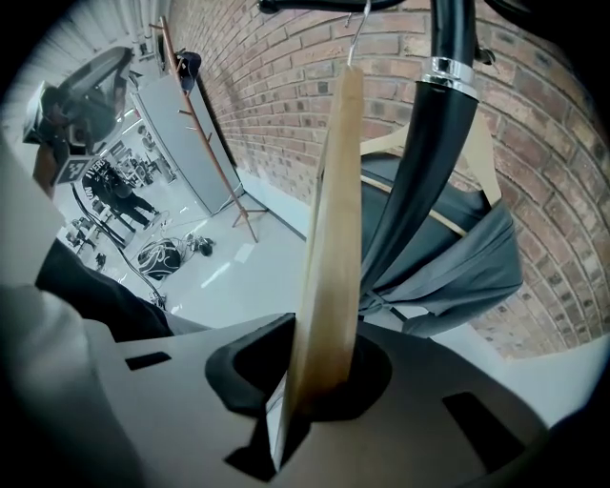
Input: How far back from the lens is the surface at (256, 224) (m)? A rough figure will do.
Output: 1.40 m.
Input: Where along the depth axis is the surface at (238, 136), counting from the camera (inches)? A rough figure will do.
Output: 39 in.
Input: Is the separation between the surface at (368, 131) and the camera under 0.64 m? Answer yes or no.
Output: Yes.
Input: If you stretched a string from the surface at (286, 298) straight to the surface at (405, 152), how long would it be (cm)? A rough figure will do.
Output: 102 cm.
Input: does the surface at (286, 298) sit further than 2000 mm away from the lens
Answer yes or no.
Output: No.
